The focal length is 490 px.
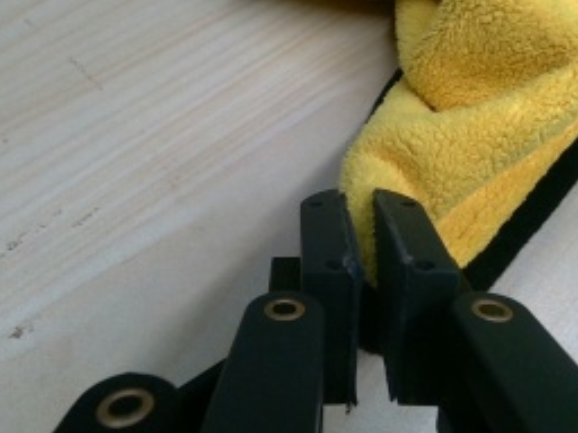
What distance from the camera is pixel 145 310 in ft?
0.448

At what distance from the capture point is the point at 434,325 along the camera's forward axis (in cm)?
7.9

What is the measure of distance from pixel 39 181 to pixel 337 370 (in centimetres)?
11.5

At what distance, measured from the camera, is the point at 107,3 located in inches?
7.39

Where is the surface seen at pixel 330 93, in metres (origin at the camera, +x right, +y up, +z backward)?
(0.015, 0.044, -0.175)

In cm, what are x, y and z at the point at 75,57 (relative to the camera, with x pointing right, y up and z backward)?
(-7.5, 5.6, -17.5)

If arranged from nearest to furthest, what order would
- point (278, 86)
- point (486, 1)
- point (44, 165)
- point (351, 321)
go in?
1. point (351, 321)
2. point (486, 1)
3. point (44, 165)
4. point (278, 86)

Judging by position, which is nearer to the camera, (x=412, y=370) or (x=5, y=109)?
(x=412, y=370)

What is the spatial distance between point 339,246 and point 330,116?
94mm

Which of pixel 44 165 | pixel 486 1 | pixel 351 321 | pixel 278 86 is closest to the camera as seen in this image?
pixel 351 321

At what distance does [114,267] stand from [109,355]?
0.024 metres

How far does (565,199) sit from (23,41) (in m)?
0.198

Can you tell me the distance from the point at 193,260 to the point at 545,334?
0.328 ft

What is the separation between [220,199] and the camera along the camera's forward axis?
0.153 metres

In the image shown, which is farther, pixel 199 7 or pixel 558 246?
pixel 199 7

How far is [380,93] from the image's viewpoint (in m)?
0.176

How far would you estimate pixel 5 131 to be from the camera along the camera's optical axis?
0.159 m

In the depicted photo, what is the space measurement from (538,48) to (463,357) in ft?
0.339

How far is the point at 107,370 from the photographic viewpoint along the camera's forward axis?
0.129 m

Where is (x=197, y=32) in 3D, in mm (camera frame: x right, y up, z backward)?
(-34, 69, -184)

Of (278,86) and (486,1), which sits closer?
(486,1)

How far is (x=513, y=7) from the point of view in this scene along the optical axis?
131mm

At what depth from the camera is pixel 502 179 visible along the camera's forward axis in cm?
13.5
